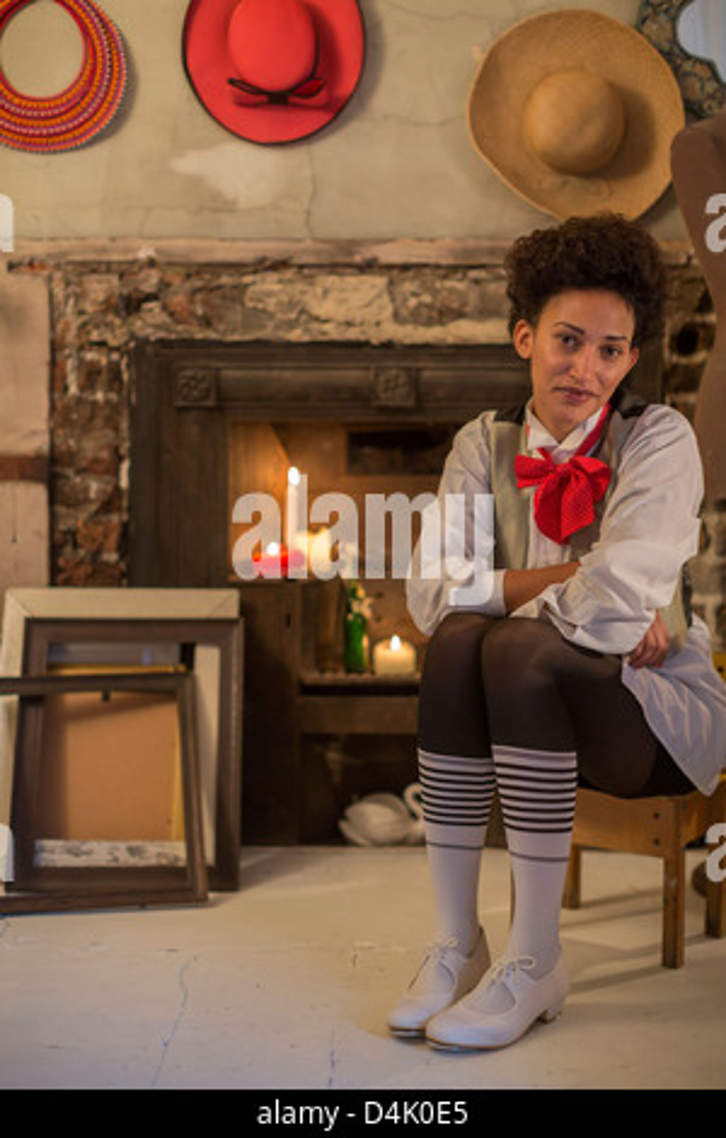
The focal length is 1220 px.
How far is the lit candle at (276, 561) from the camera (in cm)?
322.9
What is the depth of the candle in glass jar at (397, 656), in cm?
325.0
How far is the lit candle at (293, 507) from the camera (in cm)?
332.6
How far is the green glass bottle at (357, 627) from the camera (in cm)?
334.4
